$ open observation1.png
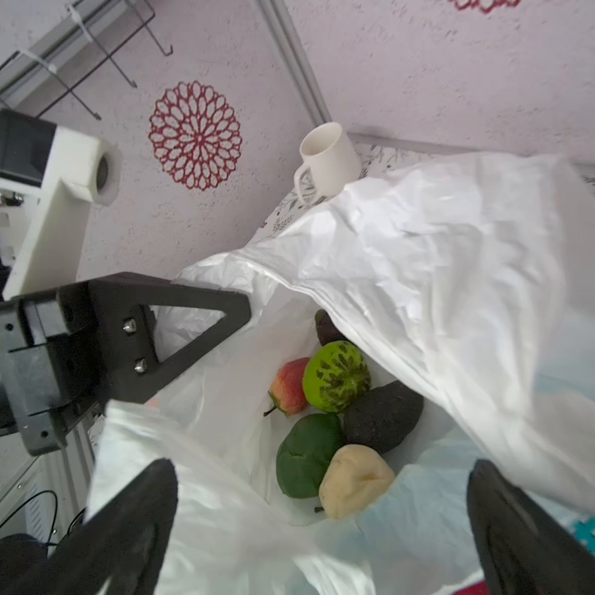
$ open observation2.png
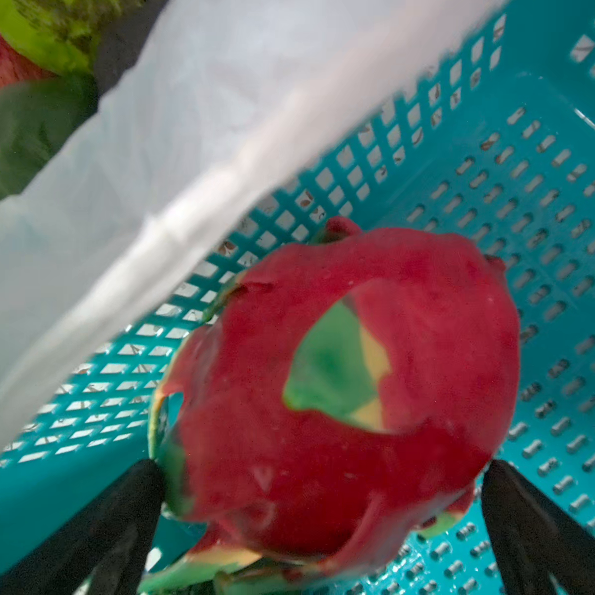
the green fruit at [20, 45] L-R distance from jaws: Left: 0.138 m.
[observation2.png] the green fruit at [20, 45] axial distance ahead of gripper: 0.124 m.
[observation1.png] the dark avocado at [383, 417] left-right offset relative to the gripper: Right: 0.062 m.
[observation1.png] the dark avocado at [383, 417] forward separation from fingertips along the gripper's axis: 0.179 m.
